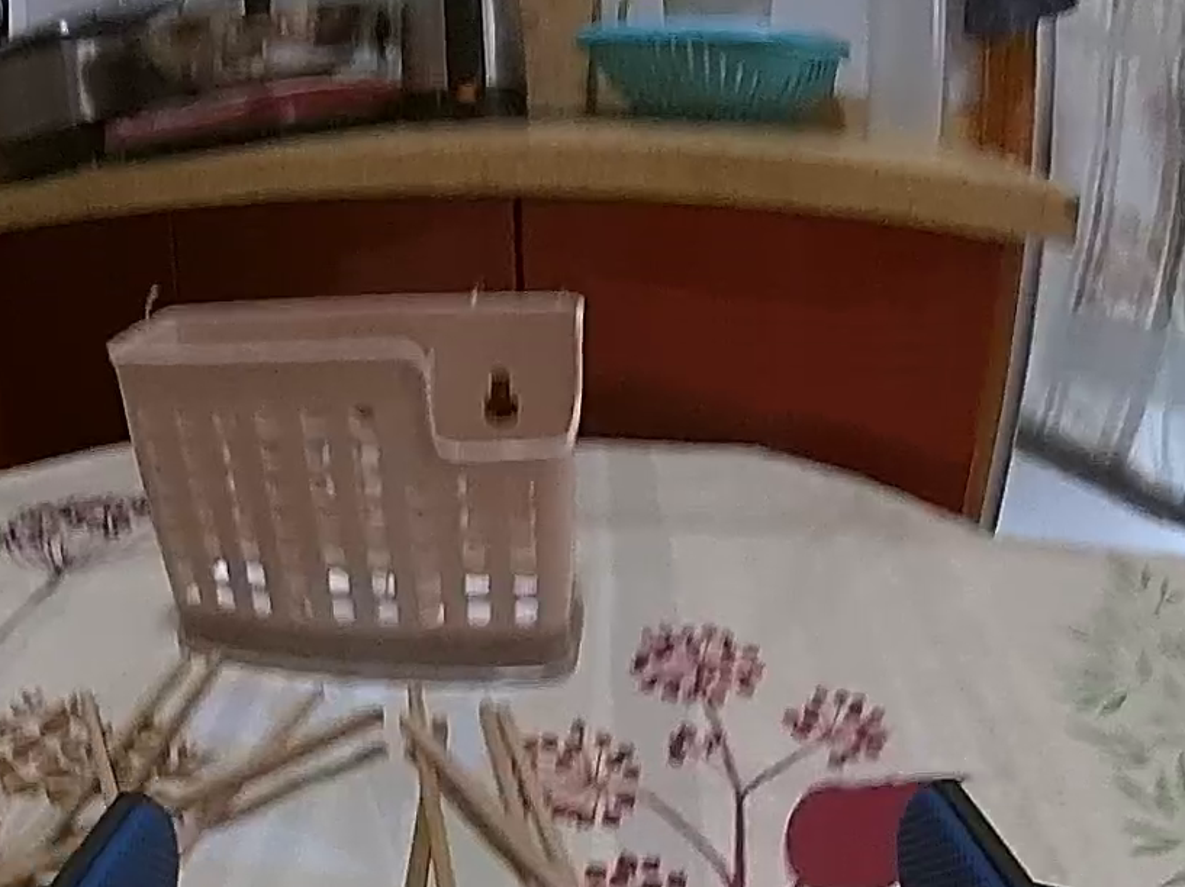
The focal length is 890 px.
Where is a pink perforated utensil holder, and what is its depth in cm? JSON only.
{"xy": [358, 470], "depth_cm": 32.4}
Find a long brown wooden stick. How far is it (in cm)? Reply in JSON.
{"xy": [479, 809], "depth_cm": 30.3}
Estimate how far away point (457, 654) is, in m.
0.366
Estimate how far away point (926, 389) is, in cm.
59.6
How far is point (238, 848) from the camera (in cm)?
28.9
